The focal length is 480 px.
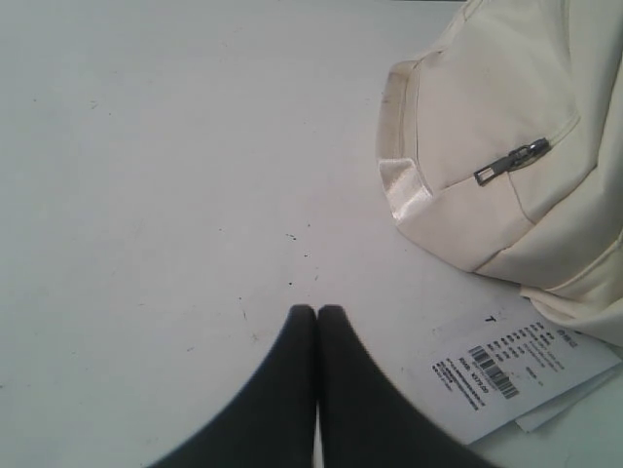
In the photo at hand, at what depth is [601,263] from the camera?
0.164m

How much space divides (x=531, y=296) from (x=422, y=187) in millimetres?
64

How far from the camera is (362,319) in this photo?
19.5 centimetres

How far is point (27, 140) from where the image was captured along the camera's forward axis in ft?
0.943

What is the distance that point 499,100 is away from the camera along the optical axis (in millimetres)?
208

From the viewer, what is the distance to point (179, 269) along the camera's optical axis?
8.34 inches

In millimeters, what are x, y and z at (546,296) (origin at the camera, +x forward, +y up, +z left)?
(199, -35, -97)

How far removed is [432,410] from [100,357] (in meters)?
0.120

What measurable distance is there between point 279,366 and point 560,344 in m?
0.150

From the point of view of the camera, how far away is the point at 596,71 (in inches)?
5.92

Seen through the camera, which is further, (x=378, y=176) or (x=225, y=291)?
(x=378, y=176)

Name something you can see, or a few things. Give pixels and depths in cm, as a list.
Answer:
- duffel bag [505, 117]: 20.1 cm

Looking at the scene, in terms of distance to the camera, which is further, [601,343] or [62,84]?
[62,84]

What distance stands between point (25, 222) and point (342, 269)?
0.152 metres

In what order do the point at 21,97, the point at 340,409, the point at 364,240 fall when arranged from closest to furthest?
the point at 340,409, the point at 364,240, the point at 21,97

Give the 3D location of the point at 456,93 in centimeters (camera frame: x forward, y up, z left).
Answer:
(23.5, 5.8, -7.1)

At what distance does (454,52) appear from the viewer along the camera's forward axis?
0.834ft

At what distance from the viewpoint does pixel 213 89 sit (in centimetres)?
35.3
